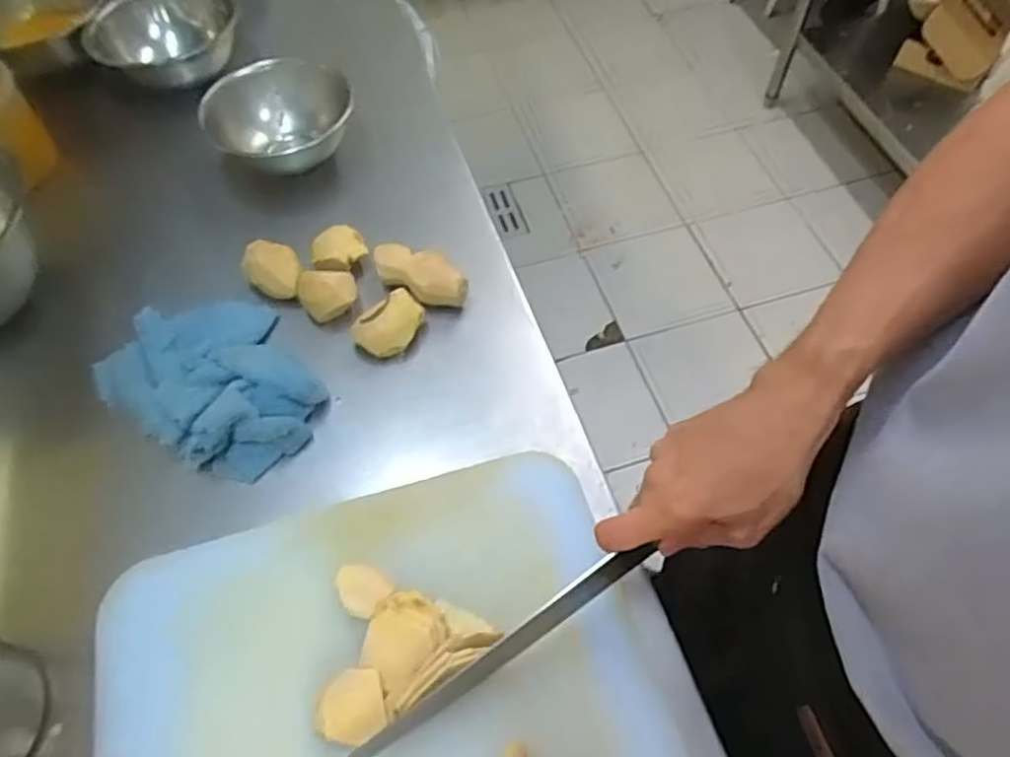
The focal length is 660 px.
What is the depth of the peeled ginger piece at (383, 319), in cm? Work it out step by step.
Edge pixels: (363, 352), (416, 301)
Actual size ≈ 6.5 cm
Size in pixels = √((416 - 363)² + (352 - 301)²) = 74 px
Depth = focal length × actual size / size in pixels = 660 × 6.5 / 74 = 58.0 cm
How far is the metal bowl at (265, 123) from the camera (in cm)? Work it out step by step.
Edge pixels: (197, 110), (353, 110)
Actual size ≈ 16.2 cm
Size in pixels = 353 - 197 = 156 px
Depth = focal length × actual size / size in pixels = 660 × 16.2 / 156 = 68.5 cm
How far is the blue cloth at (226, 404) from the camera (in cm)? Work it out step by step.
Edge pixels: (137, 313), (304, 446)
Actual size ≈ 17.9 cm
Size in pixels = √((304 - 137)² + (446 - 313)²) = 213 px
Depth = focal length × actual size / size in pixels = 660 × 17.9 / 213 = 55.5 cm
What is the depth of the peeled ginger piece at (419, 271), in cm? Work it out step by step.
Edge pixels: (373, 250), (466, 297)
Actual size ≈ 9.6 cm
Size in pixels = √((466 - 373)² + (297 - 250)²) = 104 px
Depth = focal length × actual size / size in pixels = 660 × 9.6 / 104 = 60.9 cm
